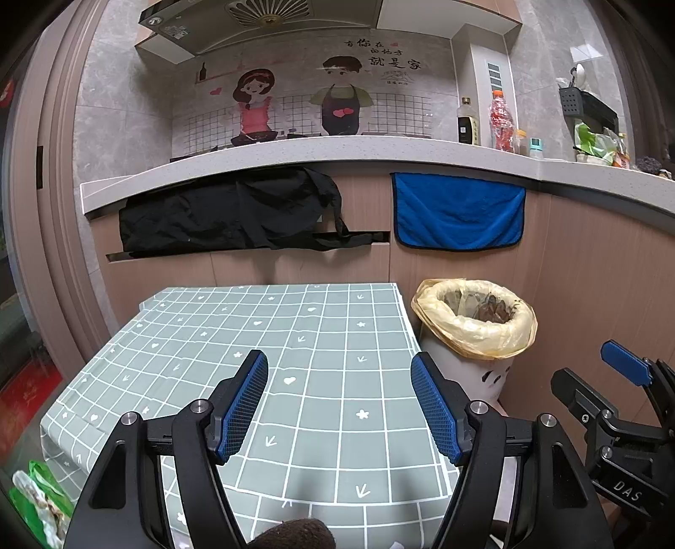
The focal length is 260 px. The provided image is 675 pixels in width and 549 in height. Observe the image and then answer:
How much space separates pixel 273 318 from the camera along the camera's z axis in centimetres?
48.1

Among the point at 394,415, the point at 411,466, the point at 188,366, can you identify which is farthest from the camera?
the point at 188,366

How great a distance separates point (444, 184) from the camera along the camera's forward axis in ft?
1.686

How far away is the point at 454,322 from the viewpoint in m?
0.432

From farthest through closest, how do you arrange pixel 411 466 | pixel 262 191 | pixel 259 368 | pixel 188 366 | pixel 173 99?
pixel 173 99 > pixel 262 191 > pixel 188 366 > pixel 411 466 > pixel 259 368

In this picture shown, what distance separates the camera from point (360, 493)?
0.180m

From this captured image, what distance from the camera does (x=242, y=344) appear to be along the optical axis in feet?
1.325

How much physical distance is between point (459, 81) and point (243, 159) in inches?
41.41

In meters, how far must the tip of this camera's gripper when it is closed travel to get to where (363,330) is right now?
0.309

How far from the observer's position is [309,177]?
20.02 inches

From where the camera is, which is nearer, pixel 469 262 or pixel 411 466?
pixel 411 466

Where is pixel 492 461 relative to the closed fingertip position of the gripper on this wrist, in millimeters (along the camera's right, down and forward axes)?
(42, 13, -82)

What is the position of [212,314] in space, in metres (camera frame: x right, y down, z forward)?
(-0.263, 0.062, 0.497)

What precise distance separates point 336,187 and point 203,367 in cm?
42.5

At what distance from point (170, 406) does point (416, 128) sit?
1.229 meters

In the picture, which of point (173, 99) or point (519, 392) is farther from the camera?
point (173, 99)

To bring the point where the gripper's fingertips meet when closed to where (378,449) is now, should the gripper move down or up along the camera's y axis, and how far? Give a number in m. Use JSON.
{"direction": "down", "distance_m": 0.135}

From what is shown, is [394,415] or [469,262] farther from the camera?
[469,262]

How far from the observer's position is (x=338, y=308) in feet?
1.664

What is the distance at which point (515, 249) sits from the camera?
57.1 centimetres

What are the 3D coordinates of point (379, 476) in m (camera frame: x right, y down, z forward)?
(0.039, 0.183, 0.196)

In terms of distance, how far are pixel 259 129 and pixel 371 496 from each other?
124.3 cm

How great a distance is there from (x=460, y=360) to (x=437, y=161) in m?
0.408

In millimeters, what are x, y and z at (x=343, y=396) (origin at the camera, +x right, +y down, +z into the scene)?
(7, 138, 299)

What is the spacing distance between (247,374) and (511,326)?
1.533 feet

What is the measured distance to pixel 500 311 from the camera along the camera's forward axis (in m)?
0.518

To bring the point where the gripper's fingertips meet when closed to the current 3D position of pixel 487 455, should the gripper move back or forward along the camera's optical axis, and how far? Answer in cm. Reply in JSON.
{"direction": "back", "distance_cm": 8.0}
